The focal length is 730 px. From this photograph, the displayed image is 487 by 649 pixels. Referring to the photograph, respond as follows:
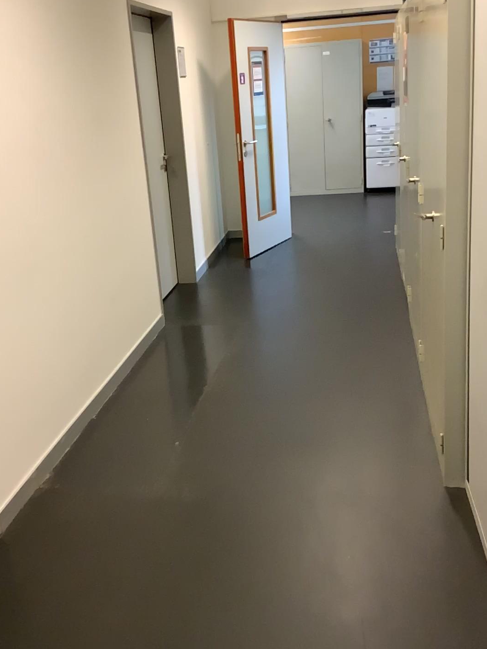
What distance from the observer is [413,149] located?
335 cm

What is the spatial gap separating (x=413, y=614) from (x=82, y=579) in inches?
41.3

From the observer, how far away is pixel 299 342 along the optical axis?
4430 millimetres

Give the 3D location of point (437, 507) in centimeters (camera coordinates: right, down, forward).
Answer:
(70, 66, 266)

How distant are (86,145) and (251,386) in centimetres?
148

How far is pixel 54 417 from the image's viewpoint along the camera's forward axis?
10.6 feet

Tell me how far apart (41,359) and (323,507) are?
1306mm

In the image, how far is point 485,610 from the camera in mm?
2152

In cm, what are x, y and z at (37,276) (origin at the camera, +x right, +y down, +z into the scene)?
(-85, -20, 304)

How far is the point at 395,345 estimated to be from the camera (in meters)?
4.25

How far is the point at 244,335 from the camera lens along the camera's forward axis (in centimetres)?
462

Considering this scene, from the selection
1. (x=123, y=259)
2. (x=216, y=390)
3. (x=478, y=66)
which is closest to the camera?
(x=478, y=66)

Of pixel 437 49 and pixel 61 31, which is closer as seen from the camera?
pixel 437 49

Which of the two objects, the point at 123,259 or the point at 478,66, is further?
the point at 123,259

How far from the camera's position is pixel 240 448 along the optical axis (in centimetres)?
320

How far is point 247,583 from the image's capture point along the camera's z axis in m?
2.34

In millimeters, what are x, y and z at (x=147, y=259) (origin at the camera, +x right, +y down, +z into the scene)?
(-621, -423, 4749)

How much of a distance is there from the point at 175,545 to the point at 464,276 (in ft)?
4.47

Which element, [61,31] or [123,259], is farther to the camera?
[123,259]

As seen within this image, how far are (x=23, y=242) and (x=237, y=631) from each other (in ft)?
5.50

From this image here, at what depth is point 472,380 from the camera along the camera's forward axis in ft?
7.70

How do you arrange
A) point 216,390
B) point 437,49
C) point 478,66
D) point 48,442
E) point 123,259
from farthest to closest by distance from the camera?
1. point 123,259
2. point 216,390
3. point 48,442
4. point 437,49
5. point 478,66

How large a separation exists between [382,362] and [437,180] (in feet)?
4.62
